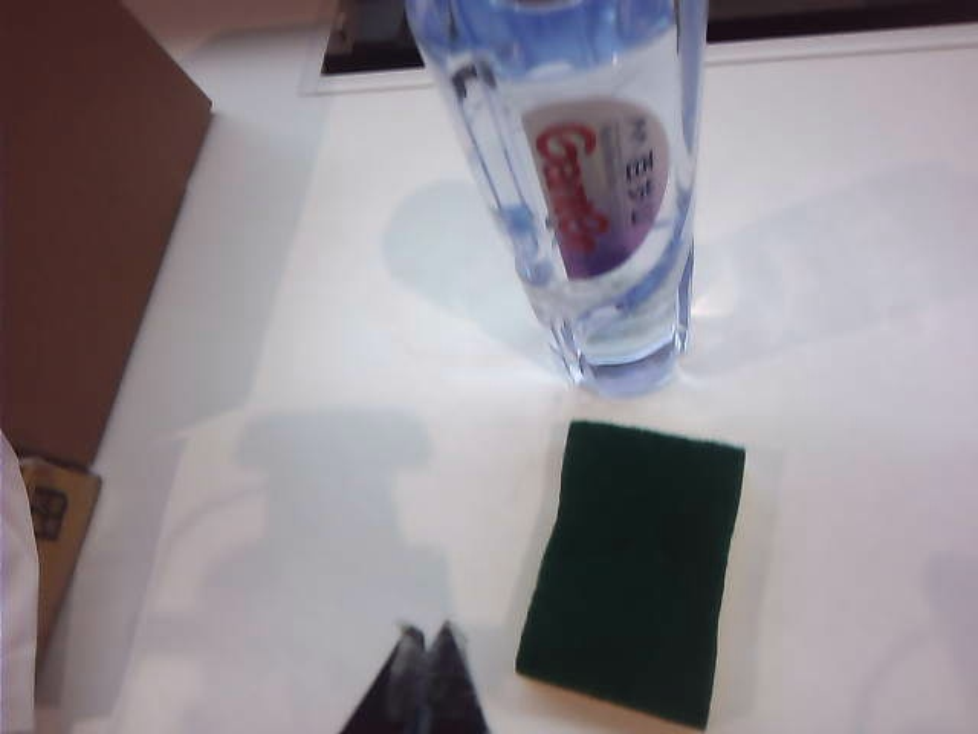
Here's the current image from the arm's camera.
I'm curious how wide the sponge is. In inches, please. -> 2.6
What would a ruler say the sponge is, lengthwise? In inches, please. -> 3.9
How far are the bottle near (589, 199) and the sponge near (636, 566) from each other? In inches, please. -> 6.0
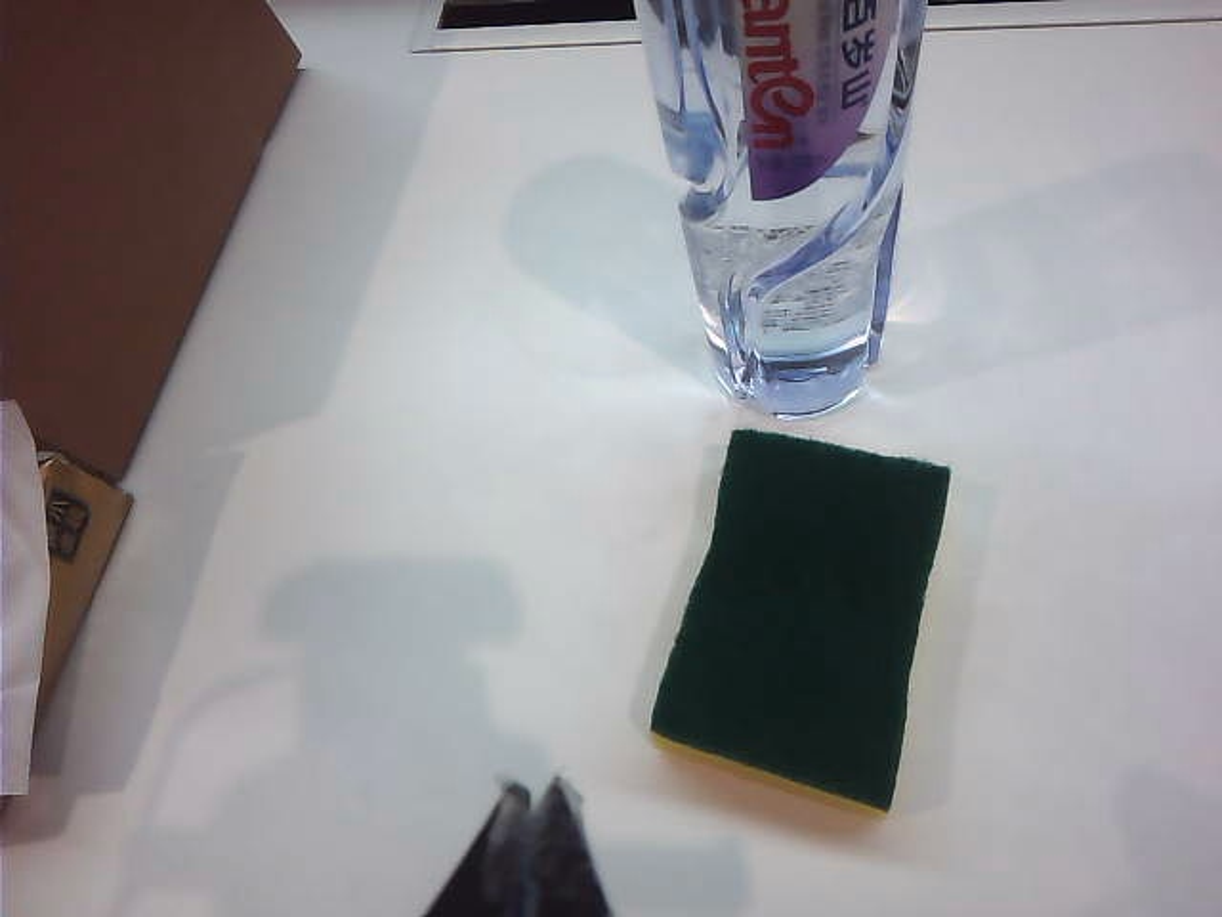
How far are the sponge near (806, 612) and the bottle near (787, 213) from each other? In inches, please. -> 4.6
